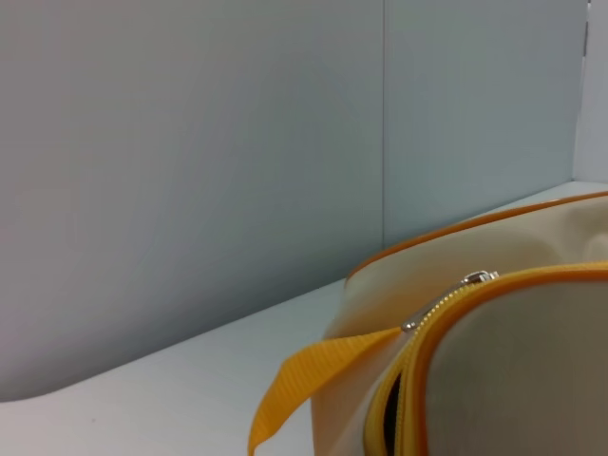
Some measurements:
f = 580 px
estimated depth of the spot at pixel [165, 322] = 447 mm
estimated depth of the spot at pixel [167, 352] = 401 mm
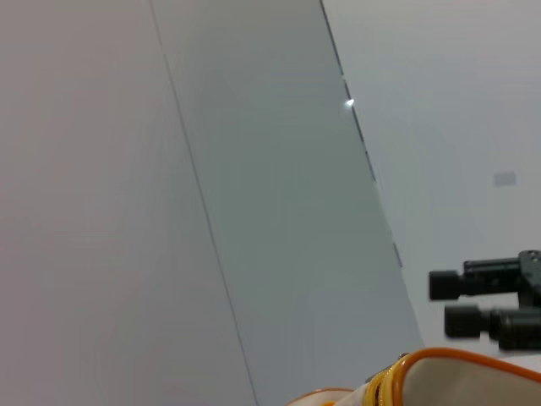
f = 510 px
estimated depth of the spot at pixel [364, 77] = 909 mm
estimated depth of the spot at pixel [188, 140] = 625 mm
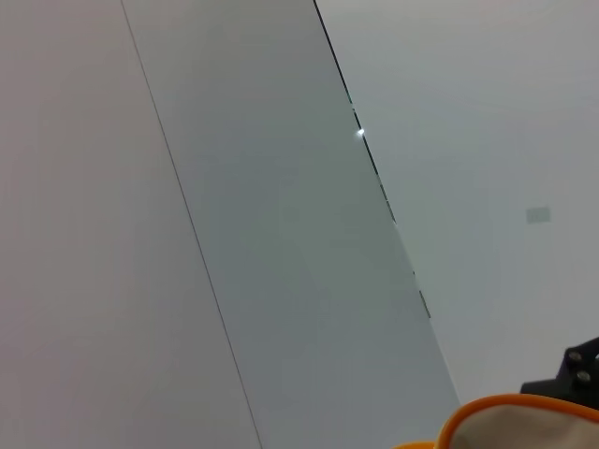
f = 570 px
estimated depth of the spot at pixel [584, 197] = 800 mm
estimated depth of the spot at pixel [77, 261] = 489 mm
